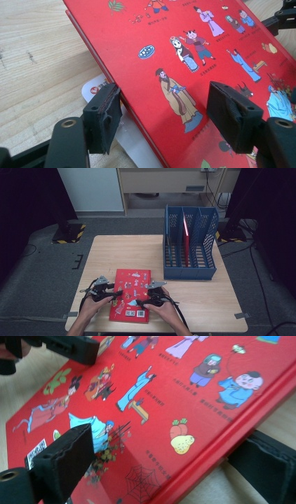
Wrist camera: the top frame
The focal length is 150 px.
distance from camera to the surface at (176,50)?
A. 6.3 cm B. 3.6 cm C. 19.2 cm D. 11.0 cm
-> D
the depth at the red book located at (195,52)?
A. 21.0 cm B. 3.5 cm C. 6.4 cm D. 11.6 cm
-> D
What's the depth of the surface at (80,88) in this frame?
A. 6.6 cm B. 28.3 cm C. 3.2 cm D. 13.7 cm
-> D
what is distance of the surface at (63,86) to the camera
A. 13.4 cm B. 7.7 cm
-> A
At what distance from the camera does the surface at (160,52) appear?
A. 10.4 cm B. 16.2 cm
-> A
